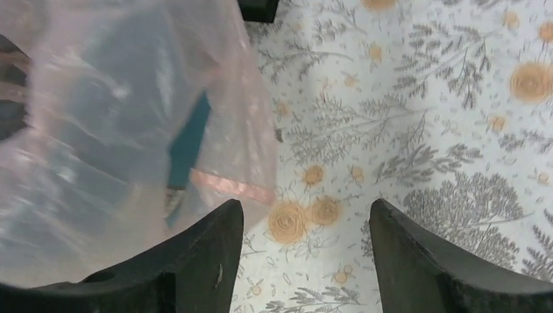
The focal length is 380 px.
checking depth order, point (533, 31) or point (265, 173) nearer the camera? point (265, 173)
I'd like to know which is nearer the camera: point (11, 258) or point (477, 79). point (11, 258)
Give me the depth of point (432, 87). 14.8 inches
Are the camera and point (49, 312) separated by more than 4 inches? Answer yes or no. no
